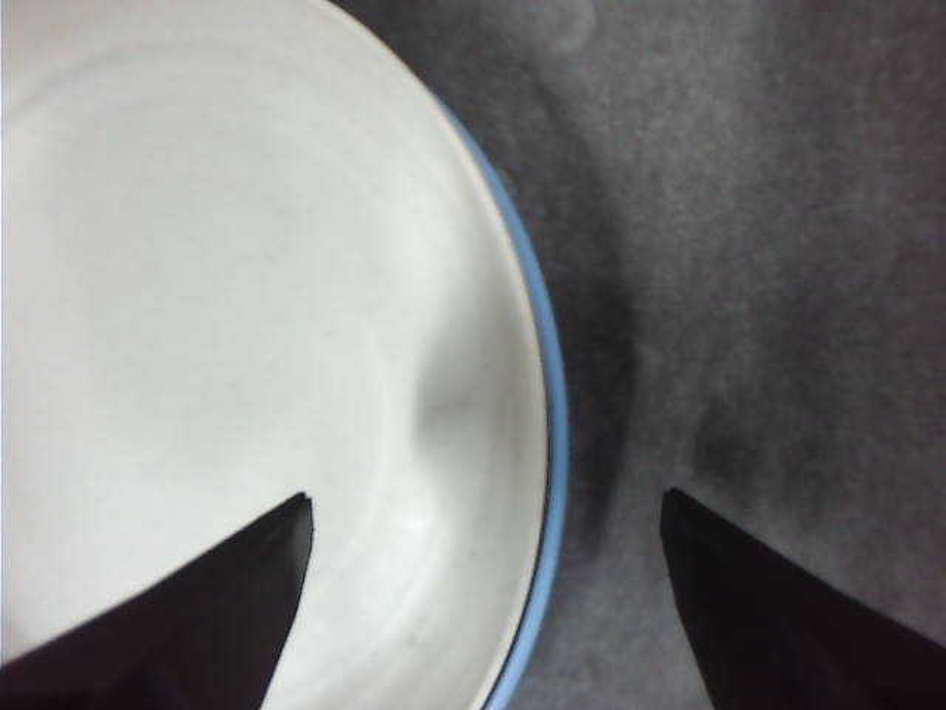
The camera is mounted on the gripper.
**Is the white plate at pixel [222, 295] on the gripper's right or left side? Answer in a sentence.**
From the hand's current position, the white plate at pixel [222, 295] is to the left.

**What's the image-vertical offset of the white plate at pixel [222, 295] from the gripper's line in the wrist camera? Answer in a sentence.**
In the tool frame, the up-or-down offset from the tool line to the white plate at pixel [222, 295] is 2.2 centimetres up.

